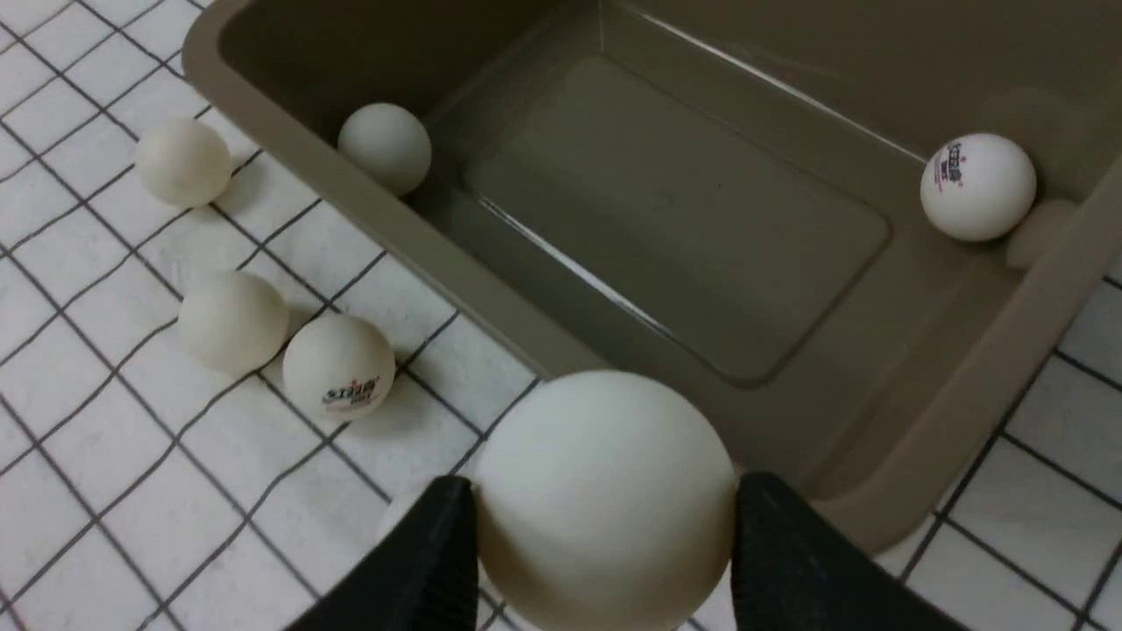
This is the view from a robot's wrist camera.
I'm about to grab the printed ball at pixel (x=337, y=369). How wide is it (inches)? 1.6 in.
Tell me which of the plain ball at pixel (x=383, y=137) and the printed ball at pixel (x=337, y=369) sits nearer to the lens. The printed ball.
